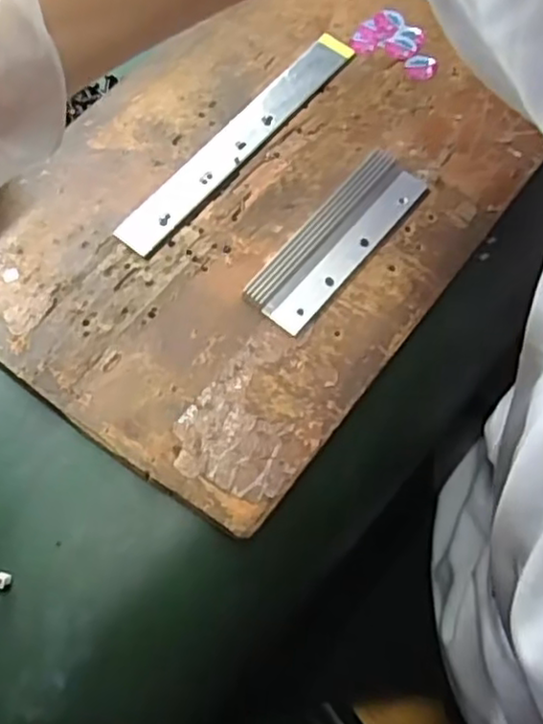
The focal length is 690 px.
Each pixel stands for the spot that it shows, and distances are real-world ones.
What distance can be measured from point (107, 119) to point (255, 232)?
0.130 meters

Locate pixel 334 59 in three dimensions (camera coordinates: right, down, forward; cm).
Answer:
(4.2, -20.6, 45.7)

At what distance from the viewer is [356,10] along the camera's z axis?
1.584 feet

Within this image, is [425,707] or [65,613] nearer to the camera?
[65,613]

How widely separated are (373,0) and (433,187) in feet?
0.535

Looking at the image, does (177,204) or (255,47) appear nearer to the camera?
(177,204)

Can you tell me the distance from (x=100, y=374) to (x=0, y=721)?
171 millimetres

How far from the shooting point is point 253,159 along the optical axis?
1.417ft

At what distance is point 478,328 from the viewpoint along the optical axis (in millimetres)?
440

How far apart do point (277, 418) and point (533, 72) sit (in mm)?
205

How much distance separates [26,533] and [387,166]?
29.8 cm

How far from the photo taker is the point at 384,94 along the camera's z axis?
454 millimetres

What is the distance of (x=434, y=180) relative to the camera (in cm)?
43.2

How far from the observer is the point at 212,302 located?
397mm

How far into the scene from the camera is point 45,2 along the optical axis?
216mm

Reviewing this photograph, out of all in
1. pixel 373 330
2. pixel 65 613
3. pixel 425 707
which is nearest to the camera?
pixel 65 613

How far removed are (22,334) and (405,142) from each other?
267 mm

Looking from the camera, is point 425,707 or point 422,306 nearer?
point 422,306

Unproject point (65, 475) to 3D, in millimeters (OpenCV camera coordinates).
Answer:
(-111, 59, 367)

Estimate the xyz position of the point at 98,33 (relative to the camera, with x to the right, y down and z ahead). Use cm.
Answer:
(-6.4, -12.2, 24.0)

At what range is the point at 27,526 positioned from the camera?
0.359 m

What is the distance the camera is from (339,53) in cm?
46.1

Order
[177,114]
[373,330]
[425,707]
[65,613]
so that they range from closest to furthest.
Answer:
1. [65,613]
2. [373,330]
3. [177,114]
4. [425,707]
